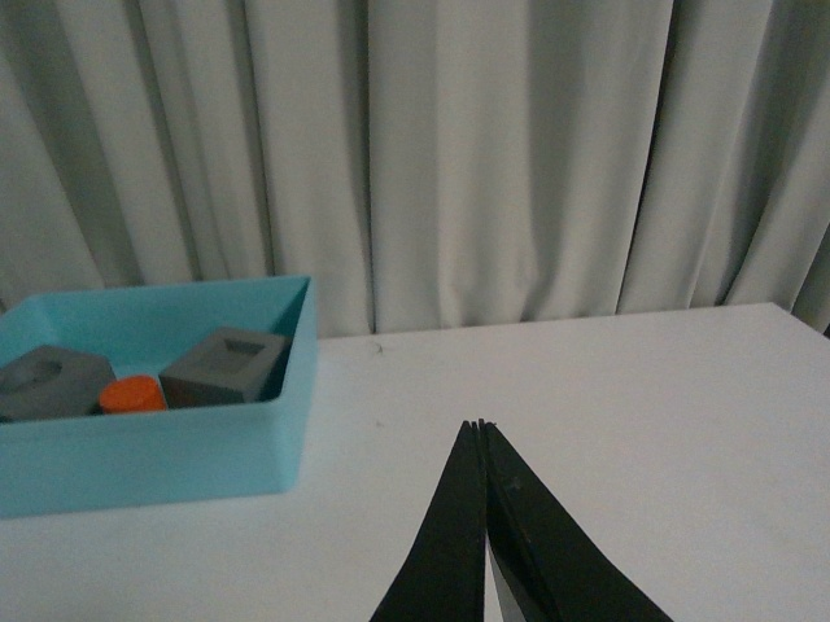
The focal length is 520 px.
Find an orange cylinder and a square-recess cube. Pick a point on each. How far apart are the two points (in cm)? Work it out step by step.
Orange cylinder: pixel (134, 394), depth: about 44.2 cm
Square-recess cube: pixel (235, 366), depth: about 48.1 cm
Gap across the image: about 7.7 cm
Depth gap = 48.1 - 44.2 = 3.9 cm
Straight-line distance = sqrt(gap across the image^2 + depth gap^2) = sqrt(7.7^2 + 3.9^2) = 8.6 cm
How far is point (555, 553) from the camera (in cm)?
6.7
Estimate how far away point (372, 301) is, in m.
0.66
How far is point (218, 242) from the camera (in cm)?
58.3
